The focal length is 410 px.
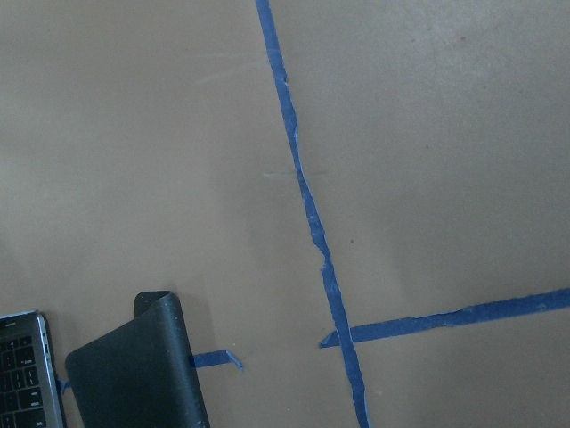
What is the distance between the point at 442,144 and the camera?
248 mm

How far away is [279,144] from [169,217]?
0.108 m

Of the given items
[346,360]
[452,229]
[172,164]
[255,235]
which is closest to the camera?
[452,229]

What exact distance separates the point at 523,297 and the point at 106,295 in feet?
1.025

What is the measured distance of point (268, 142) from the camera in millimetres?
295

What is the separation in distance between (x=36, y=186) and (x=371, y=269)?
0.327 meters

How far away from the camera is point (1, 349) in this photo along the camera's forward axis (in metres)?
0.391

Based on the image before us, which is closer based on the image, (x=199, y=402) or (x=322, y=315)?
(x=322, y=315)

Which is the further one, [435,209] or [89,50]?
[89,50]

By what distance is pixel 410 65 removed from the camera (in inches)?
10.12

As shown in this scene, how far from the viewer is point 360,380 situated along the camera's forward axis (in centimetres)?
26.3

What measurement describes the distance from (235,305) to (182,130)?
14.3 centimetres

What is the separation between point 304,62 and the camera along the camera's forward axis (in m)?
0.286

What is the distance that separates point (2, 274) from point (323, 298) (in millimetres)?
338

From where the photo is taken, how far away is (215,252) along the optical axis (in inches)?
12.22

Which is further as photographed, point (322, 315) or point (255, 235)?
point (255, 235)

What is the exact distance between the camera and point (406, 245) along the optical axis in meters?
0.255

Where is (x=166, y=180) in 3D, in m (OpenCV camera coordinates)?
(-0.096, -0.026, 0.331)

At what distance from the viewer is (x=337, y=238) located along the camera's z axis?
0.272 metres

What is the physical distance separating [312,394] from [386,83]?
0.210 m

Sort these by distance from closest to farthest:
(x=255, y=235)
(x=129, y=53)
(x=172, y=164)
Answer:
1. (x=255, y=235)
2. (x=172, y=164)
3. (x=129, y=53)

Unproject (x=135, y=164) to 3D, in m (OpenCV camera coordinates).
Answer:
(-0.126, -0.040, 0.344)

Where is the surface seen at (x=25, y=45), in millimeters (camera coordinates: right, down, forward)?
(-259, -167, 407)
